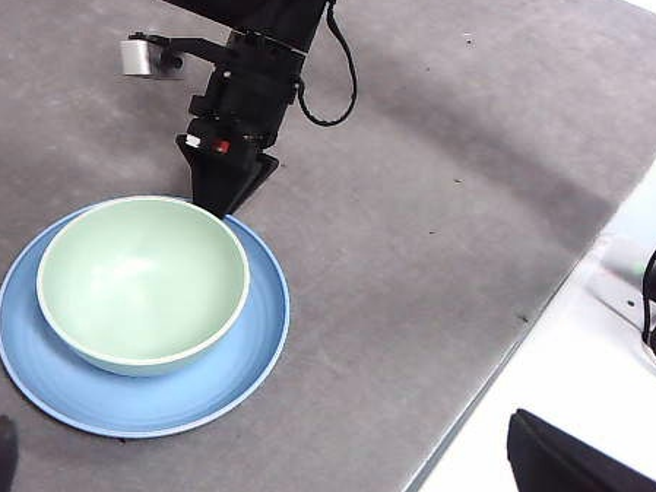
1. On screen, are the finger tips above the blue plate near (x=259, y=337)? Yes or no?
No.
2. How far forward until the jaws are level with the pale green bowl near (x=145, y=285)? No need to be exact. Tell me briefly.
About 36 centimetres along the axis.
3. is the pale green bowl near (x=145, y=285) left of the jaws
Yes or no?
yes
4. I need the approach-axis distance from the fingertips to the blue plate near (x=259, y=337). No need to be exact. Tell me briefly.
That'd be 32 centimetres.
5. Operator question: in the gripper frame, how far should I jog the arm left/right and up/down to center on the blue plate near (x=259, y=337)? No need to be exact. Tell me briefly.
Move 1 centimetre to the left and 14 centimetres down.
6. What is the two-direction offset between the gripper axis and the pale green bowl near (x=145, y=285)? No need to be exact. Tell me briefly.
You'd move 9 centimetres to the left and 11 centimetres down.
